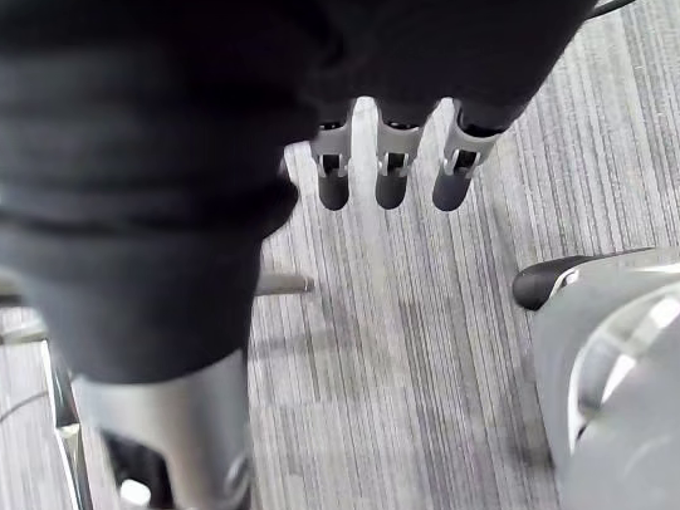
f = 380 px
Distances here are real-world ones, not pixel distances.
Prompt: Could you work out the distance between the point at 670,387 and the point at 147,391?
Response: approx 20.6 cm

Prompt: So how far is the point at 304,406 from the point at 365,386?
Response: That's roughly 11.5 cm.

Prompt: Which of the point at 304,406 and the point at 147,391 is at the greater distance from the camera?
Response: It's the point at 304,406.

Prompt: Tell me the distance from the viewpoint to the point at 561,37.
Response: 7.2 cm, roughly.

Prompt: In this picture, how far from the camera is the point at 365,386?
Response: I'd estimate 60.3 cm.

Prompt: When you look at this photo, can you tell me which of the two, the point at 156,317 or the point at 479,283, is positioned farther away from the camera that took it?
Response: It would be the point at 479,283.

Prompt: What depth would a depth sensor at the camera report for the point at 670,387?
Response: 16.6 cm, roughly.

